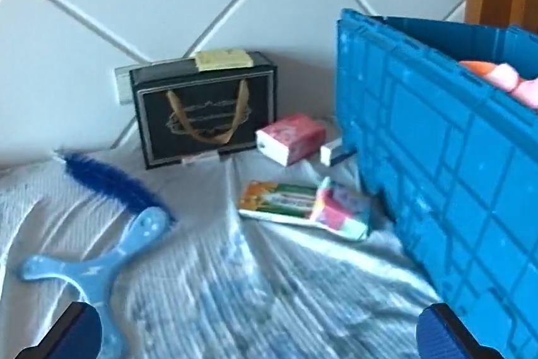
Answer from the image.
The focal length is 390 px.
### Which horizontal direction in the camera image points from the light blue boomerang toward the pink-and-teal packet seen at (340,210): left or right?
right

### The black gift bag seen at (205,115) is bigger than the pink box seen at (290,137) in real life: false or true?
true

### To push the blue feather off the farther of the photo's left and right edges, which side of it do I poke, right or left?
left

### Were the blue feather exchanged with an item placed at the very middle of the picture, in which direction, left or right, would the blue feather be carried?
right

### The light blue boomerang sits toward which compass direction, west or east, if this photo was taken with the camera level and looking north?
west

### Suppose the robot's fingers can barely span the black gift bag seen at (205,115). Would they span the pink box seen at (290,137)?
yes

